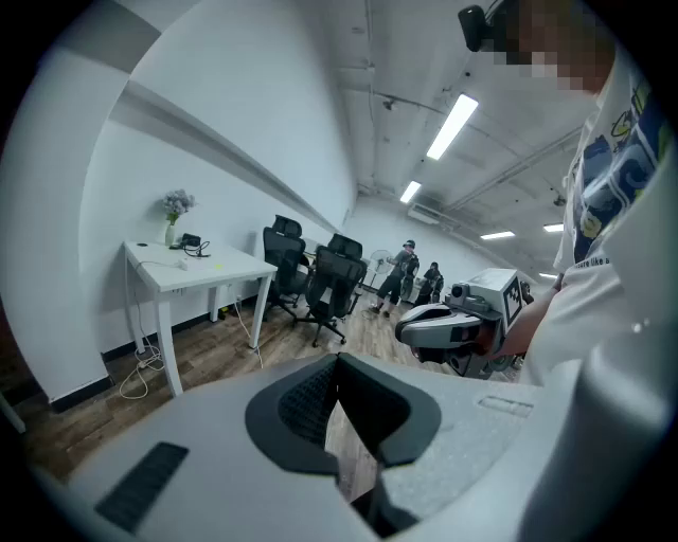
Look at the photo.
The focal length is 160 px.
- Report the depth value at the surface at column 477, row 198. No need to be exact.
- 3.2 m
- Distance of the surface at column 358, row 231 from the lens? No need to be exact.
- 5.5 m
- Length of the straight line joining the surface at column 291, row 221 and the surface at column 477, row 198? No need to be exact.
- 4.7 m
